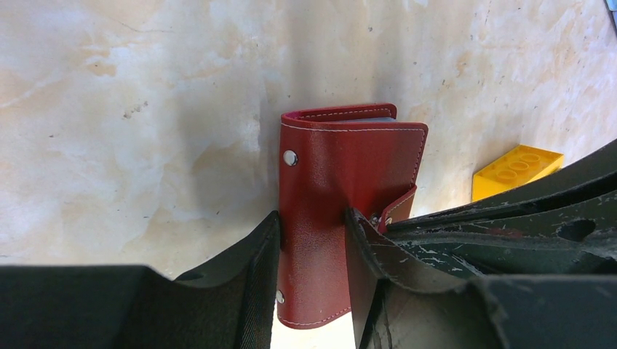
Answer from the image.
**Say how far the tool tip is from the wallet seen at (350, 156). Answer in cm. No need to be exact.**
3

